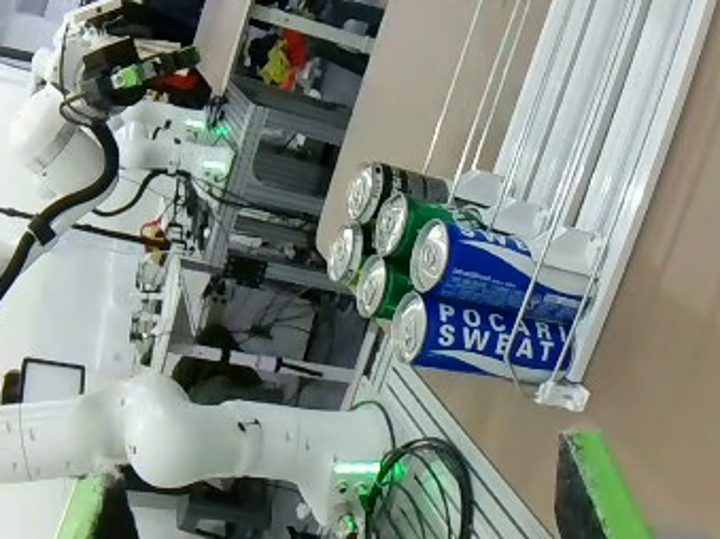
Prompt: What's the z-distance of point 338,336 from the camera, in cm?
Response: 340.9 cm.

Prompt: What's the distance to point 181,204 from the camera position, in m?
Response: Somewhere near 3.045 m.

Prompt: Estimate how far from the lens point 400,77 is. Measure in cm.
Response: About 101.9 cm from the camera.

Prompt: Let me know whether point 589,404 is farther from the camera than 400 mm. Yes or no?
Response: Yes.

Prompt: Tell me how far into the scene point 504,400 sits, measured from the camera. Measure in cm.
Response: I'd estimate 66.4 cm.

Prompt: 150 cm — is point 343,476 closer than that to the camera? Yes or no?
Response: Yes.

